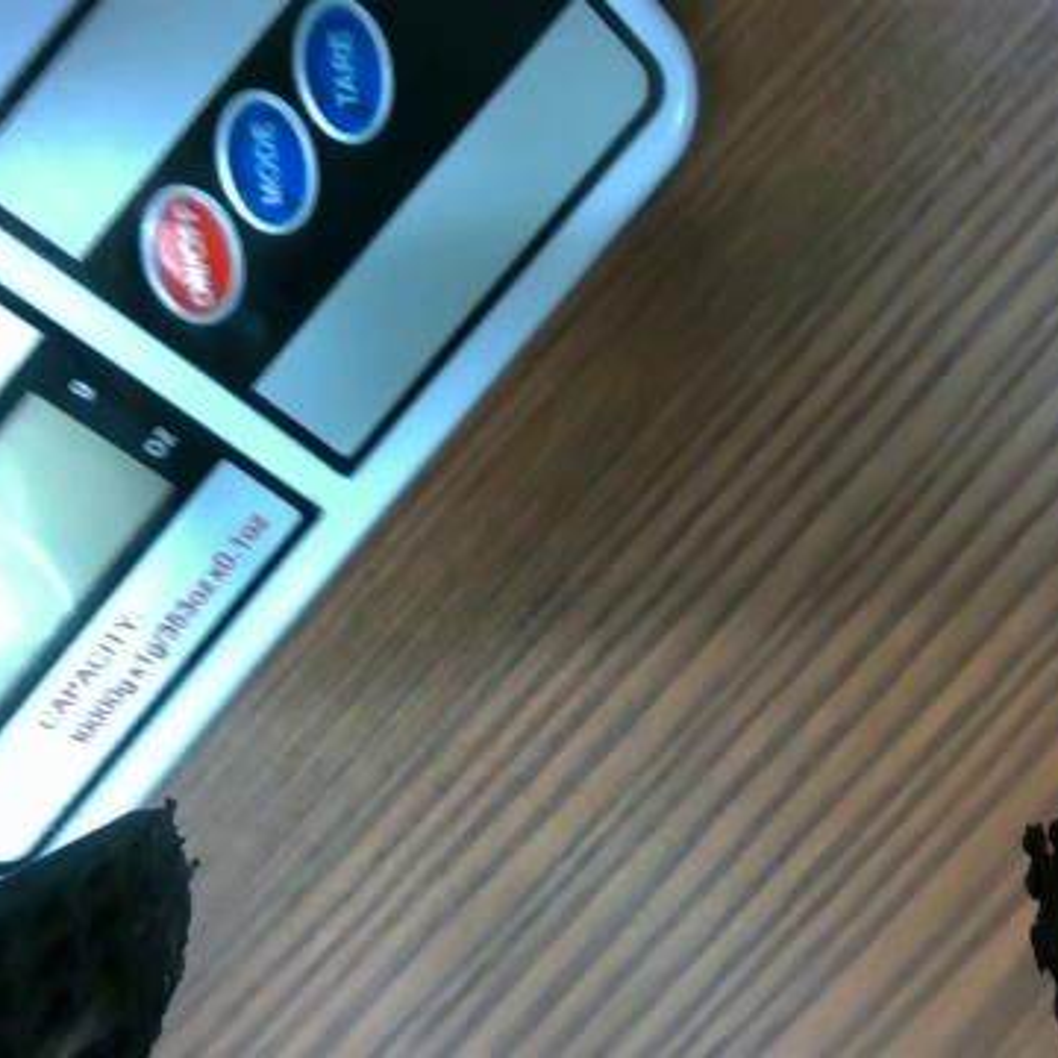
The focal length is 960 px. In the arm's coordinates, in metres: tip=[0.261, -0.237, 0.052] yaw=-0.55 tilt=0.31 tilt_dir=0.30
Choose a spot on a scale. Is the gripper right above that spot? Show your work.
Scale: pixel (139, 251)
Where the gripper would land: (545, 649)
Offset right in the picture: about -0.051 m
Offset up in the picture: about 0.062 m
Picture right, in the arm's axes = (cos(yaw), sin(yaw)) = (cos(-0.55), sin(-0.55)) = (0.853, -0.523)
Picture up, in the arm's axes = (-sin(yaw), cos(yaw)) = (0.523, 0.853)
Move = offset right * picture right + offset up * picture up = -0.051 * (0.853, -0.523) + 0.062 * (0.523, 0.853) = (-0.011, 0.080) m
Goal = tip + move = (0.261, -0.237) + (-0.011, 0.080) = (0.250, -0.157) m
Distance to move = sqrt((-0.011)^2 + 0.080^2) = 0.081 m
Lined up (within 0.02 m)? 0.081 >= 0.02, so no
